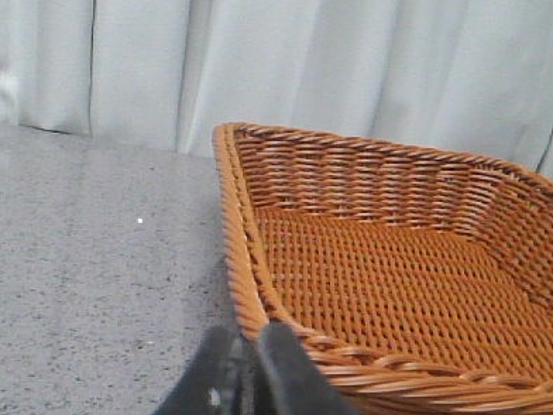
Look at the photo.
From where this photo was taken, how far away is point [320, 307]? A rough figure will do. Reply in plain English.
=> Roughly 0.37 metres.
From where this photo was taken, how far away is point [366, 45]? A rough figure will do. Reply in plain English.
=> Roughly 0.64 metres.
From where this photo was taken, how far away is point [480, 37]? A rough figure will do. Reply in plain English.
=> Roughly 0.62 metres.
